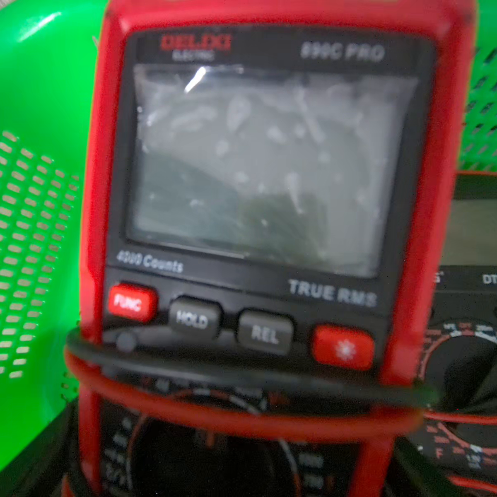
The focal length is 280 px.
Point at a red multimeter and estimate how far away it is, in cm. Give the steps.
Pixel: (278, 116)
Edge pixels: (83, 225), (437, 264)
Size in the image = sqrt((437 - 83)**2 + (264 - 225)**2) = 356 px
Real size ~ 7.7 cm
Depth = focal length * real size / size in the image = 280 * 7.7 / 356 = 6.1 cm
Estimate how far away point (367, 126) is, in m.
0.06
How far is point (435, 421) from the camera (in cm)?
12.9
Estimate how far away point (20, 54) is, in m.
0.15
